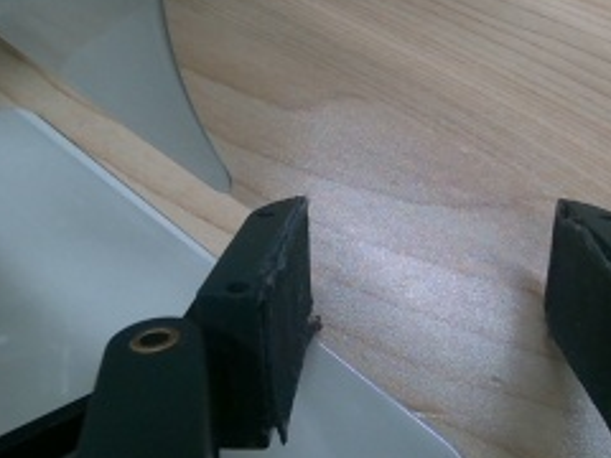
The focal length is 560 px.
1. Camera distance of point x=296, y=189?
4.9 in
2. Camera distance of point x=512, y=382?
3.8 in
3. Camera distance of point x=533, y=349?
3.9 in
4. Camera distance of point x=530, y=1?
5.8 in
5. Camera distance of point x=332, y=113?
5.3 in
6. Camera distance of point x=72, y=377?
3.8 in
